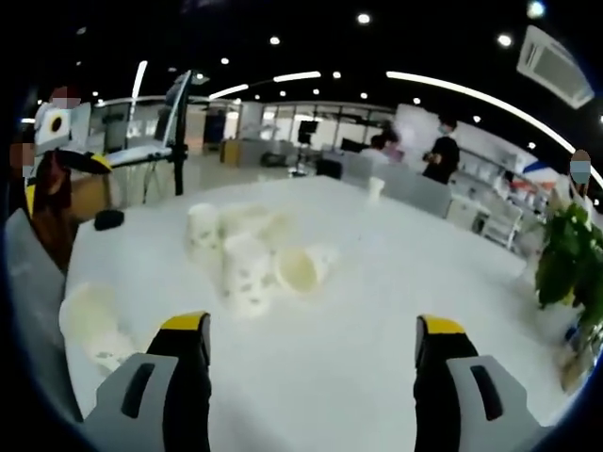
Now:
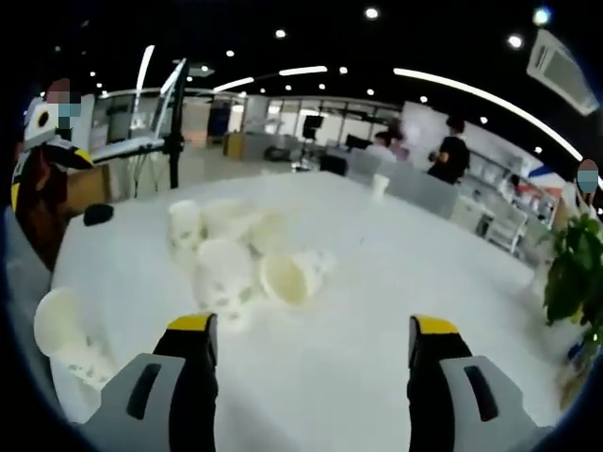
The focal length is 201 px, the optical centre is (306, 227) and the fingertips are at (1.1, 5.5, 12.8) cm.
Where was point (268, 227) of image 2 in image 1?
[277, 227]
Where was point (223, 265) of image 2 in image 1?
[248, 255]
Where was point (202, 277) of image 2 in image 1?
[228, 268]
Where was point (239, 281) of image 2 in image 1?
[262, 268]
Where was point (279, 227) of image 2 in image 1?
[287, 227]
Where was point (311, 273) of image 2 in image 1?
[320, 264]
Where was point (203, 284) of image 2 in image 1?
[228, 274]
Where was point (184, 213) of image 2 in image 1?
[203, 214]
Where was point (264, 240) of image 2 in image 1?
[274, 239]
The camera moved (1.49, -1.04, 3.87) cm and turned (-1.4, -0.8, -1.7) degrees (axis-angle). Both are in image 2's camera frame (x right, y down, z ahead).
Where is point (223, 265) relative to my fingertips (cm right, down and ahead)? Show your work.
In image 1: (248, 255)
Lens distortion: too large to triangulate
Depth by eye ≈ 16.8 cm
Right of the camera ≈ -7.5 cm
Down from the camera ≈ 3.4 cm
From the fingertips = (right, down, depth) − fingertips = (-7.5, 3.4, 16.8) − (1.1, 5.5, 12.8) = (-8.6, -2.1, 4.0) cm
Is that point where the fingertips would close? no
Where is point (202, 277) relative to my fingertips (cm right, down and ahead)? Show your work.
In image 1: (228, 268)
Lens distortion: too large to triangulate
Depth by eye ≈ 16.3 cm
Right of the camera ≈ -9.6 cm
Down from the camera ≈ 4.6 cm
From the fingertips = (right, down, depth) − fingertips = (-9.6, 4.6, 16.3) − (1.1, 5.5, 12.8) = (-10.7, -0.9, 3.5) cm
Is that point where the fingertips would close? no
